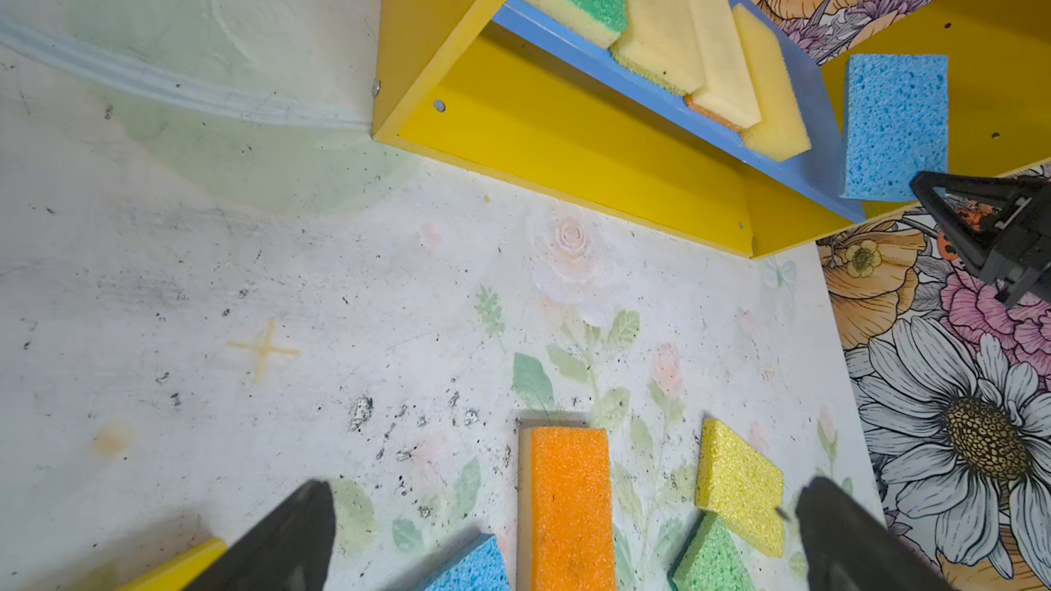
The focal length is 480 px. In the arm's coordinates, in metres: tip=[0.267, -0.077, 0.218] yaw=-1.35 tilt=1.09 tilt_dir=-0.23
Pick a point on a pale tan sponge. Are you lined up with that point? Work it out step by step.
Pale tan sponge: at (778, 136)
Going straight down, the gripper lands at: (297, 504)
Error right in the image: about 0.251 m
Error up in the image: about 0.234 m
Image right, in the arm's axes = (cos(yaw), sin(yaw)) = (cos(-1.35), sin(-1.35)) = (0.219, -0.976)
Image up, in the arm's axes = (-sin(yaw), cos(yaw)) = (0.976, 0.219)
Move = error right * image right + error up * image up = 0.251 * (0.219, -0.976) + 0.234 * (0.976, 0.219) = (0.283, -0.194) m
New position = tip + move = (0.267, -0.077) + (0.283, -0.194) = (0.550, -0.271) m
Length of the move = sqrt(0.283^2 + (-0.194)^2) = 0.343 m
Lined up (within 0.02 m)? 0.343 >= 0.02, so no
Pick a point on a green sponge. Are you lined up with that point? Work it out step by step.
Green sponge: at (711, 582)
Going straight down, the gripper lands at: (297, 504)
Error right in the image: about 0.311 m
Error up in the image: about -0.058 m
Image right, in the arm's axes = (cos(yaw), sin(yaw)) = (cos(-1.35), sin(-1.35)) = (0.219, -0.976)
Image up, in the arm's axes = (-sin(yaw), cos(yaw)) = (0.976, 0.219)
Move = error right * image right + error up * image up = 0.311 * (0.219, -0.976) + (-0.058) * (0.976, 0.219) = (0.012, -0.316) m
New position = tip + move = (0.267, -0.077) + (0.012, -0.316) = (0.279, -0.393) m
Length of the move = sqrt(0.012^2 + (-0.316)^2) = 0.316 m
Lined up (within 0.02 m)? 0.316 >= 0.02, so no
